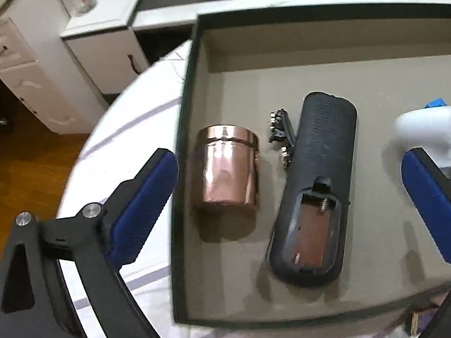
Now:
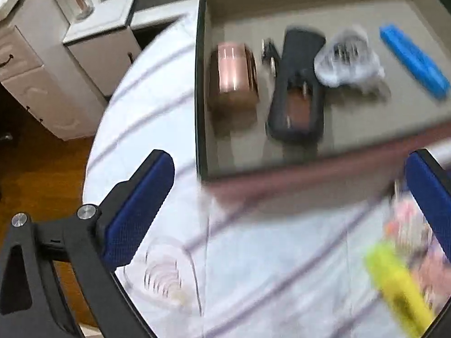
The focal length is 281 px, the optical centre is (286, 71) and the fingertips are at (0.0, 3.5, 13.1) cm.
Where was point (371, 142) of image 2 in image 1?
[399, 295]
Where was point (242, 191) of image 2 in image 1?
[234, 328]
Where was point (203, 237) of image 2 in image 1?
out of view
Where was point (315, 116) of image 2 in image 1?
[335, 248]
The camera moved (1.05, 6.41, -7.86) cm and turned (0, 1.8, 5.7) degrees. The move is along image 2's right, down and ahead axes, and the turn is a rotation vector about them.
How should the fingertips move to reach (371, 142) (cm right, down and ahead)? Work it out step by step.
In image 1: (399, 295)
Lens distortion: too large to triangulate
Estimated depth ≈ 17.8 cm
Right of the camera ≈ 5.7 cm
Down from the camera ≈ 4.8 cm
Offset = (right, down, depth) − fingertips = (5.7, 4.8, 17.8) − (0.0, 3.5, 13.1) = (5.7, 1.3, 4.7) cm
Is that point where the fingertips would close? no
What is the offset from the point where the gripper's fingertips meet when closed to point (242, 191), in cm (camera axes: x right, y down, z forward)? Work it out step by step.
In image 1: (234, 328)
Lens distortion: too large to triangulate
Estimated depth ≈ 19.5 cm
Right of the camera ≈ -3.3 cm
Down from the camera ≈ 9.0 cm
Offset = (right, down, depth) − fingertips = (-3.3, 9.0, 19.5) − (0.0, 3.5, 13.1) = (-3.3, 5.5, 6.4) cm
Is that point where the fingertips would close? no
